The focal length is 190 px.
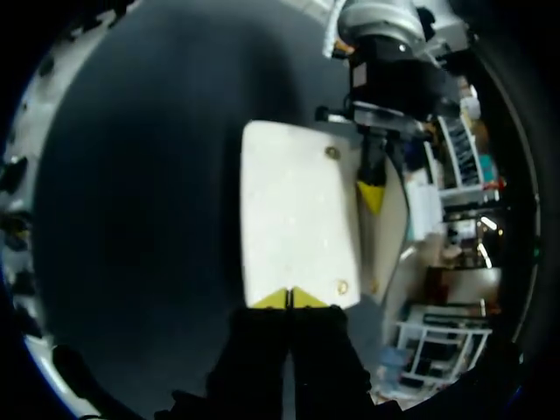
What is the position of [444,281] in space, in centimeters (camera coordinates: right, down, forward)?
(363.8, 149.5, 307.2)

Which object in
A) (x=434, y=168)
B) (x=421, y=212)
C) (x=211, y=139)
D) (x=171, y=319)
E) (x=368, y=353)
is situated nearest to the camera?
(x=171, y=319)

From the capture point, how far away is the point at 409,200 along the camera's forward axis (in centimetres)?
140.5

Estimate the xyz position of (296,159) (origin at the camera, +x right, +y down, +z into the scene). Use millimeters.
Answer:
(7, -58, 179)

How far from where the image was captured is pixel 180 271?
16.3 centimetres

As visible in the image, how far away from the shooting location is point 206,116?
0.192m

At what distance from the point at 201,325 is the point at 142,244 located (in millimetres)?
108

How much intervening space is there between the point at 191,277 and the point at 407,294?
3829mm

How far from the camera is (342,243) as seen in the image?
0.189m

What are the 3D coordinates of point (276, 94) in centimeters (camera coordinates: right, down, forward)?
(-2.3, -21.0, 26.6)

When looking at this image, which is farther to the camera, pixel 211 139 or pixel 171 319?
pixel 211 139

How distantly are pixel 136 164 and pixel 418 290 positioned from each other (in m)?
4.714

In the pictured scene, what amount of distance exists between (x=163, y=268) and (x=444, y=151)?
3.090 meters

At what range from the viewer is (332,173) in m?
0.193

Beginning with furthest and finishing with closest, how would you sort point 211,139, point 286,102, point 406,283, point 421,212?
1. point 406,283
2. point 421,212
3. point 286,102
4. point 211,139

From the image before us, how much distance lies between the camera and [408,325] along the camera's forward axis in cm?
240.2

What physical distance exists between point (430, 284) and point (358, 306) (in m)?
4.616

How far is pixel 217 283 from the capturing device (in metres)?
0.186

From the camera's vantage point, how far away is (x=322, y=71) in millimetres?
373

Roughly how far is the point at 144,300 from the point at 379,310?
510 mm

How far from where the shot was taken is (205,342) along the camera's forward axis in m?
0.163

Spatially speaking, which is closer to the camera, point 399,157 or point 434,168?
point 399,157
